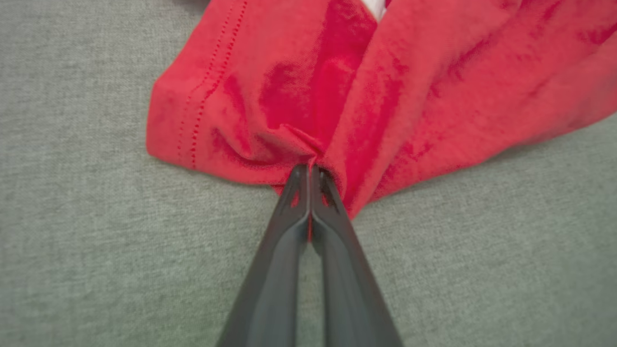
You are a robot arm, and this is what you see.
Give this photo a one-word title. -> Pinch
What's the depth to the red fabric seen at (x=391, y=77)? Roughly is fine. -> Roughly 4 inches.
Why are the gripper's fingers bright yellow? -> They aren't yellow; they're dark grey.
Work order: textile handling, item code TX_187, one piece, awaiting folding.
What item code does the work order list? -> The work order lists item code TX_187.
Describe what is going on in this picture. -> Two dark gripper fingers reach in from the bottom and meet at the edge of a piece of soft red cloth, which is bunched up where they meet. The cloth has a stitched hem and lies on a plain grey-green surface.
